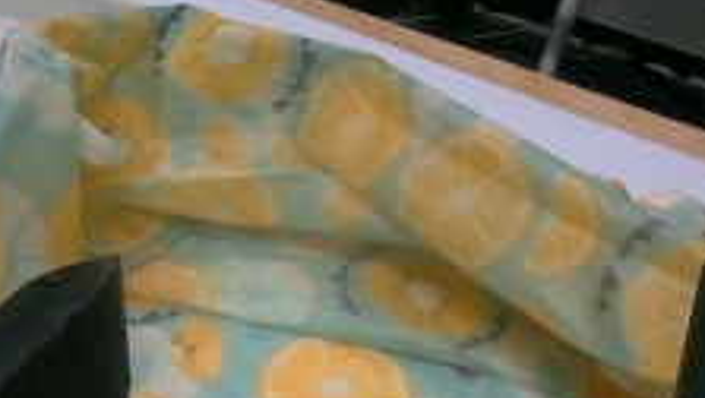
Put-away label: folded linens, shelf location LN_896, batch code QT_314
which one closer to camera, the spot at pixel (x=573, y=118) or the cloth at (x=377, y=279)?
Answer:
the cloth at (x=377, y=279)
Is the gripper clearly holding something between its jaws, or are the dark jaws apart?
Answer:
The jaws are apart, with no clear grip
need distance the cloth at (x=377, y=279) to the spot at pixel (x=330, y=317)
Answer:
approximately 28 millimeters
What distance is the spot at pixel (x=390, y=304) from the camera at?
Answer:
approximately 257 millimeters
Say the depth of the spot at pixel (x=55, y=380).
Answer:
approximately 72 millimeters
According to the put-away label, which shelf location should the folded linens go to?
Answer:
The folded linens should go to shelf location LN_896.
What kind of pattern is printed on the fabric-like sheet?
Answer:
Citrus and other fruit slices
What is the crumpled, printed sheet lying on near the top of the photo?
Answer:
A white surface with a wood-coloured edge
